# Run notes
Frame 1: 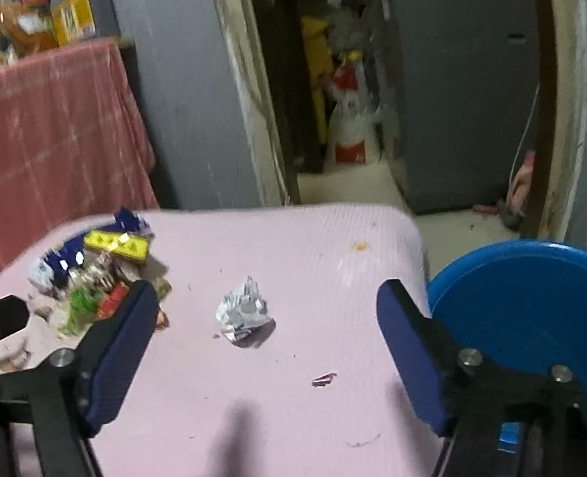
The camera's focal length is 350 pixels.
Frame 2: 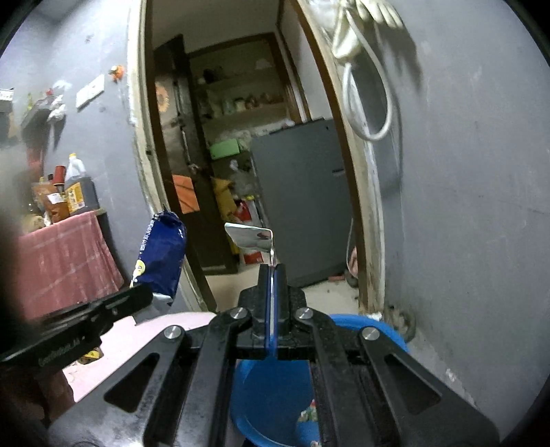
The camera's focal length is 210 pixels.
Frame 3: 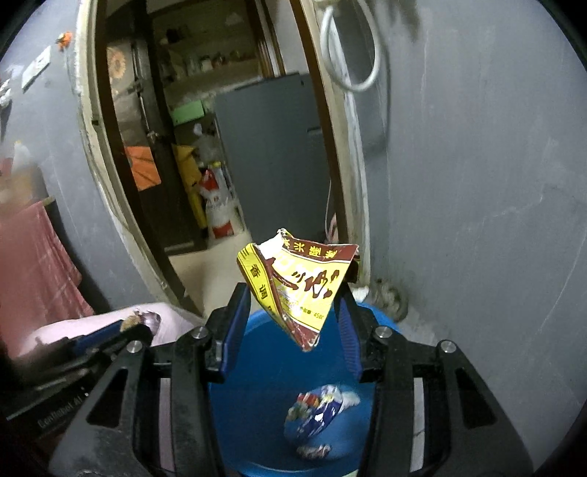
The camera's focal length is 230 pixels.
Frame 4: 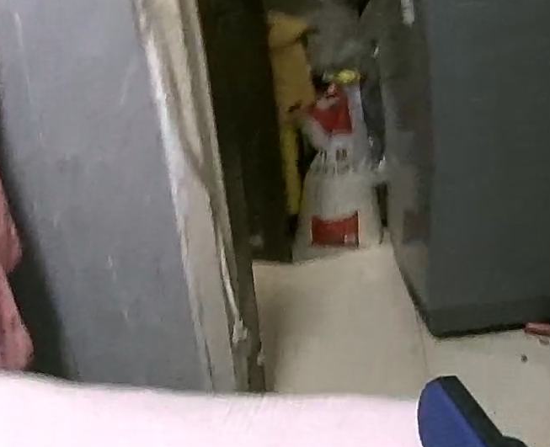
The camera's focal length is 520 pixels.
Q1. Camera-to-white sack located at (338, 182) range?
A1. Roughly 59.6 inches.

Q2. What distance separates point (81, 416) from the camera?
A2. 10.6 inches or so.

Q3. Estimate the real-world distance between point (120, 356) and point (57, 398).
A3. Around 17.9 inches, point to point.

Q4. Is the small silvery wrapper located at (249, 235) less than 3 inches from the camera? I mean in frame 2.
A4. nope

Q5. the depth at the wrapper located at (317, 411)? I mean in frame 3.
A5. That's 13.8 inches.

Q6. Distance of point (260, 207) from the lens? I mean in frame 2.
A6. About 61.9 inches from the camera.

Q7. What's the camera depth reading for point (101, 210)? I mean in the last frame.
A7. Estimated at 25.0 inches.

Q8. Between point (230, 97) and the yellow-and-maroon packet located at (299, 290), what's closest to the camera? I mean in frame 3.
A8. the yellow-and-maroon packet located at (299, 290)

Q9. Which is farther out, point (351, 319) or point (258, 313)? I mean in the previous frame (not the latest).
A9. Point (258, 313), it's more distant.

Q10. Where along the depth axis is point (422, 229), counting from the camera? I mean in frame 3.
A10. Depth: 22.2 inches.

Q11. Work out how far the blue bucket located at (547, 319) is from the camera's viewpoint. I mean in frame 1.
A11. About 14.6 inches from the camera.

